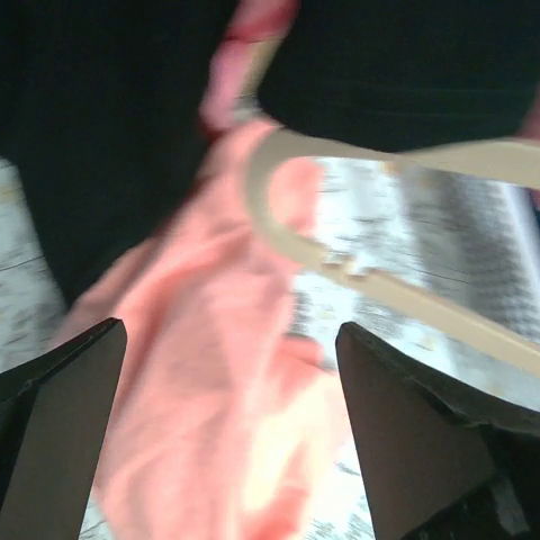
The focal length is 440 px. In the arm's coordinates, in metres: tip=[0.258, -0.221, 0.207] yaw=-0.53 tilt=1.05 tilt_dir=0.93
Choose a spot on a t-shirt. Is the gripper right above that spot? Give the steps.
T-shirt: at (200, 360)
Spot straight below the gripper: (191, 339)
Gap right in the image ~ 0.005 m
Gap up in the image ~ -0.012 m
Image right, in the arm's axes = (cos(yaw), sin(yaw)) = (cos(-0.53), sin(-0.53)) = (0.863, -0.506)
Image up, in the arm's axes = (-sin(yaw), cos(yaw)) = (0.506, 0.863)
Move = gap right * image right + gap up * image up = 0.005 * (0.863, -0.506) + (-0.012) * (0.506, 0.863) = (-0.002, -0.013) m
Target = tip + move = (0.258, -0.221) + (-0.002, -0.013) = (0.256, -0.234) m
Length of the move = sqrt((-0.002)**2 + (-0.013)**2) = 0.013 m
Lined up (within 0.02 m)? 0.013 < 0.02, so yes
